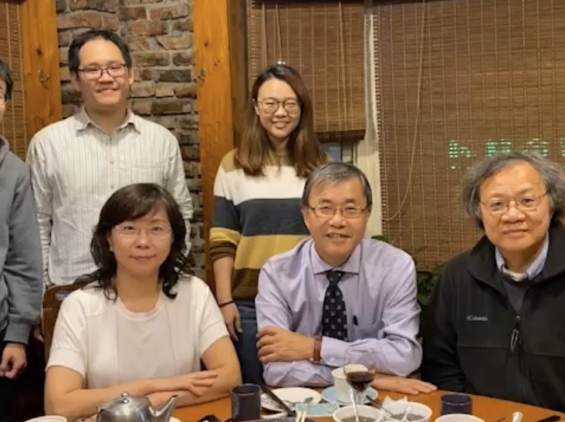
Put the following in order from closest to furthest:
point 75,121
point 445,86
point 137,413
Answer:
1. point 137,413
2. point 75,121
3. point 445,86

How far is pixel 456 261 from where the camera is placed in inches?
88.5

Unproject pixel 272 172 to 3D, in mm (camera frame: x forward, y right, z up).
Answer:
(2869, -40, 152)

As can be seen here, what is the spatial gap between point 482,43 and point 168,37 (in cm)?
159

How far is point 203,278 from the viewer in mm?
3843

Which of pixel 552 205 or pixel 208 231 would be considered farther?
pixel 208 231

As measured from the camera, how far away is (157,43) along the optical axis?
3.82 m

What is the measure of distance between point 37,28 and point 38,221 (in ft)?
4.25

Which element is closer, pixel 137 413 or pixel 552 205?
pixel 137 413

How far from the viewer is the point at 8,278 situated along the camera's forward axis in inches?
107

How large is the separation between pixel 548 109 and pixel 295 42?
128 cm

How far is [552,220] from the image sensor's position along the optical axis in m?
2.13

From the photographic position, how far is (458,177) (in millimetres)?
3622

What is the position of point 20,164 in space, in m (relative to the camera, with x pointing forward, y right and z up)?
(2.74, -0.96, 0.17)

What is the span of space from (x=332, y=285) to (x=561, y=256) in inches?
27.5

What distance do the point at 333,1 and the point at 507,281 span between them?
2032mm

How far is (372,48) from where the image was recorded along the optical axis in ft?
12.3

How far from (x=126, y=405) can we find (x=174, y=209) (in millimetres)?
748

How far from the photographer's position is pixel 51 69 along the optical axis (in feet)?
12.2

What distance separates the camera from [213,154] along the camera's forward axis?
11.9 feet

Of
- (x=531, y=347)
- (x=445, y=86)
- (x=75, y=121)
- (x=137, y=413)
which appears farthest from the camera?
(x=445, y=86)

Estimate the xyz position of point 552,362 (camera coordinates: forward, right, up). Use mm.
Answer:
(2040, 773, -434)

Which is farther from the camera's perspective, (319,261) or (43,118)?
(43,118)
